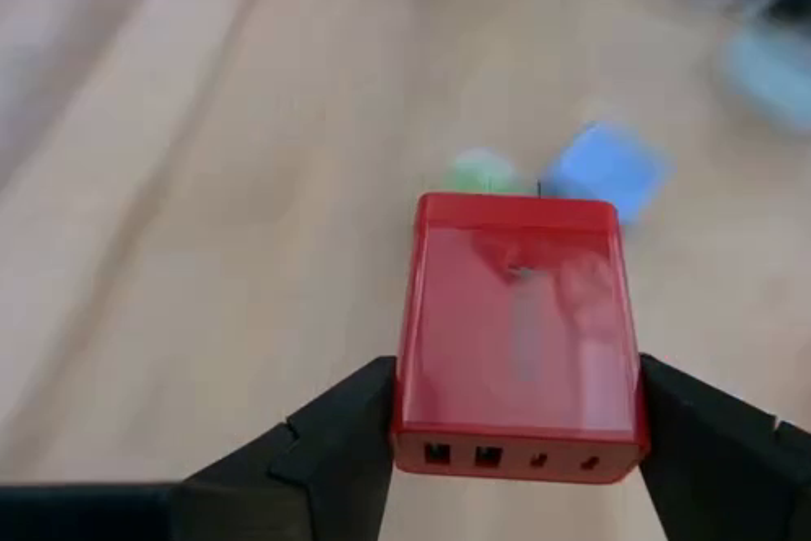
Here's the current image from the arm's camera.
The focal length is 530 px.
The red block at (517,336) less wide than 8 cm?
Yes
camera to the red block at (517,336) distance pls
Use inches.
3.6 in
